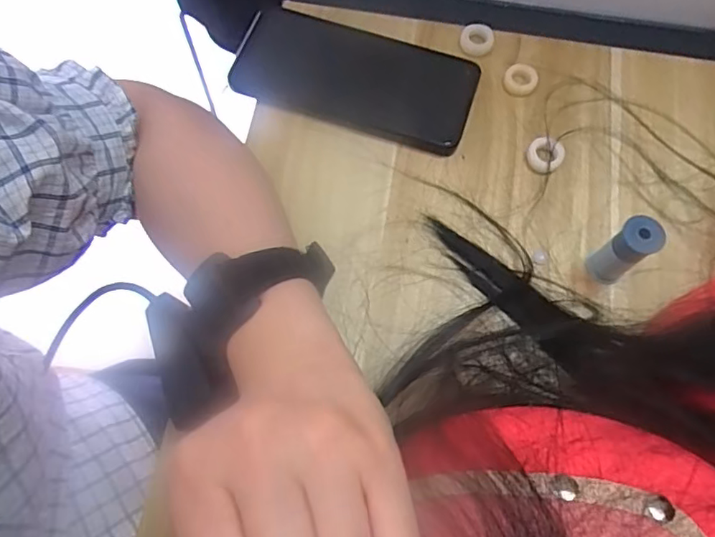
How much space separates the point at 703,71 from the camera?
0.399 metres

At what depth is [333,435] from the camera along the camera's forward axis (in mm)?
173

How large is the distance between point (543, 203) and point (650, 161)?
8.4 cm

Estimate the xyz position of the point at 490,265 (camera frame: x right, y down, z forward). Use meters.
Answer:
(0.081, -0.002, 0.341)

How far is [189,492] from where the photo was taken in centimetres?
16.3

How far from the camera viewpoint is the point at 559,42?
407 mm

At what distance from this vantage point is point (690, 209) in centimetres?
35.8

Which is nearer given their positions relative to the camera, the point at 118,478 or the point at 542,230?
the point at 542,230

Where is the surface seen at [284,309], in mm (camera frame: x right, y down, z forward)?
(-32, 18, 248)

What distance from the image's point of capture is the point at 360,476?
169 mm

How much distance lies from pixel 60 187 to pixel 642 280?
0.320m

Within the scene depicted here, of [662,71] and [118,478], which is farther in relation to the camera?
[118,478]

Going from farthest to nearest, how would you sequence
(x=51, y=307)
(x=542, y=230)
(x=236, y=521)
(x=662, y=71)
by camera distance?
(x=51, y=307) → (x=662, y=71) → (x=542, y=230) → (x=236, y=521)

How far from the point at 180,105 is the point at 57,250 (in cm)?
12.3

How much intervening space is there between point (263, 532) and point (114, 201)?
0.217m

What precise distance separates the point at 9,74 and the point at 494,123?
280 millimetres

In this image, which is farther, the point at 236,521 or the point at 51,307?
the point at 51,307

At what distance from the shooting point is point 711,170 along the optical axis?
0.369m

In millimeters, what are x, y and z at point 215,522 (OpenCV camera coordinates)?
(-40, 72, 159)

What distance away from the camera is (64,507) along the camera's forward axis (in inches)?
15.83

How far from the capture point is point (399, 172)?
0.365m

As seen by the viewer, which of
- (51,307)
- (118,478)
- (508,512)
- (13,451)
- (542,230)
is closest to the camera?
(508,512)

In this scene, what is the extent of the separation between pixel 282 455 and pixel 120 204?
21.0 centimetres
